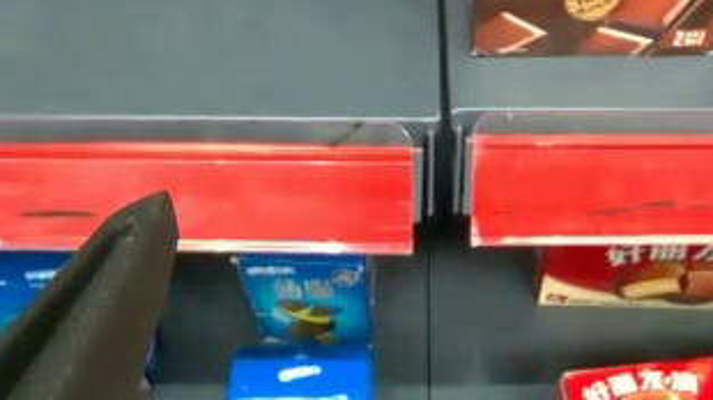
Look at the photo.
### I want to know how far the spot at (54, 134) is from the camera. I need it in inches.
11.1 in

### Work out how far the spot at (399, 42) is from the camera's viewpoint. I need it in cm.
30.1 cm

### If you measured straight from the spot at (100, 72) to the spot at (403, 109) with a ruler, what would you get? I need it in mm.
116 mm

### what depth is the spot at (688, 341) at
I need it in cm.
60.2 cm

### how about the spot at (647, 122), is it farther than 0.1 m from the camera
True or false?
true

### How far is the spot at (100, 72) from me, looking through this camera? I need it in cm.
29.5 cm

